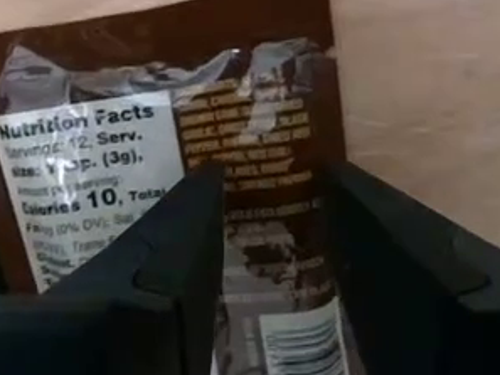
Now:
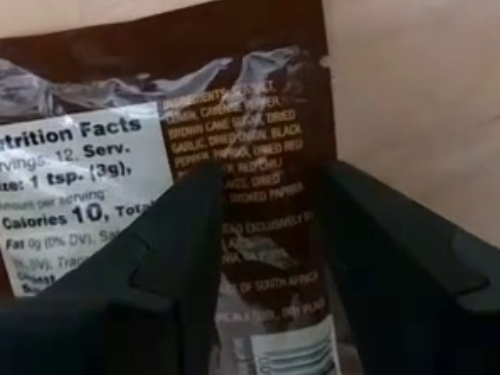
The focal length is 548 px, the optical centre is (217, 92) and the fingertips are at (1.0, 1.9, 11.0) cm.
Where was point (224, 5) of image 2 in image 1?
out of view
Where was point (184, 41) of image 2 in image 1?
[196, 31]
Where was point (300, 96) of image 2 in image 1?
[308, 86]
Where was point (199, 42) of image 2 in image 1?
[211, 32]
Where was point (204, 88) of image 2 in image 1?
[215, 77]
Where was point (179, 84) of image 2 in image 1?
[191, 74]
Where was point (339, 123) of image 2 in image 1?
[347, 106]
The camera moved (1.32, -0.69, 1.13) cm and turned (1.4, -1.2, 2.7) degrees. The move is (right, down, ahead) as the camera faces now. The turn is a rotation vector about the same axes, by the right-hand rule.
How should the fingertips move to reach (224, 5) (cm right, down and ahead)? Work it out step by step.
In image 1: out of view, so can't triangulate
Depth ≈ 9.7 cm
Right of the camera = (x − centre x) × depth ÷ focal length = (224 − 217) × 9.7 ÷ 548 = 0.1 cm
Down from the camera = (y − centre y) × depth ÷ focal length = (5 − 92) × 9.7 ÷ 548 = -1.5 cm
Offset = (right, down, depth) − fingertips = (0.1, -1.5, 9.7) − (1.0, 1.9, 11.0) = (-0.9, -3.4, -1.3) cm
If I closed now, would that point be between the fingertips? no
